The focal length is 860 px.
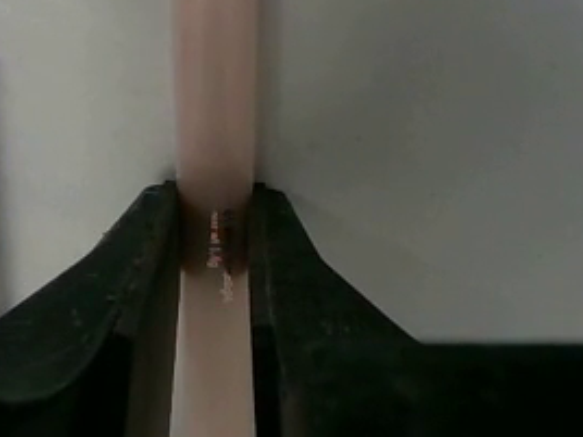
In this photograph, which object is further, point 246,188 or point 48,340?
point 246,188

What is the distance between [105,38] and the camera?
13.4 centimetres

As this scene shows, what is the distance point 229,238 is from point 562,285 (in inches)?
2.53

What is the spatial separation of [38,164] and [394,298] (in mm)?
71

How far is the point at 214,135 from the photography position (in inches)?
5.40

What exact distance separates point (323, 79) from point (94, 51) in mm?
37

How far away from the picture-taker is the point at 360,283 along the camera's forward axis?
0.537 feet

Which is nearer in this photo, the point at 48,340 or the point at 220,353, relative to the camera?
the point at 48,340

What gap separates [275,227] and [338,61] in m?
0.031

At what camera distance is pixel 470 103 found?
142mm

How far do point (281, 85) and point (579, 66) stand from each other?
49mm

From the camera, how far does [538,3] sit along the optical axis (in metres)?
0.131

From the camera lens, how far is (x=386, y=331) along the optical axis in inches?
3.47

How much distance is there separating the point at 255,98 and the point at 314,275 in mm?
45

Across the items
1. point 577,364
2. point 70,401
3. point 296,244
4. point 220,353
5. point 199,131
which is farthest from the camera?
point 220,353

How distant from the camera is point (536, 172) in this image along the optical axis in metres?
0.150

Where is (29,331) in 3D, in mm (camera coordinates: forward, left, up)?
(85, 26, -11)

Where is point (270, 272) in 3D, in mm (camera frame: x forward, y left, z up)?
(104, 3, -6)

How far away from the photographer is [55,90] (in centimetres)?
13.9

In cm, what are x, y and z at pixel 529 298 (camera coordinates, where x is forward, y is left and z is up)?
(16.7, -4.5, -1.5)

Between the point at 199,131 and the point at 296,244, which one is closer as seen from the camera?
the point at 296,244

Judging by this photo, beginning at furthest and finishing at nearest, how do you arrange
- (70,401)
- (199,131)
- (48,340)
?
1. (199,131)
2. (48,340)
3. (70,401)

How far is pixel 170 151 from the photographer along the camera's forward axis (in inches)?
5.78
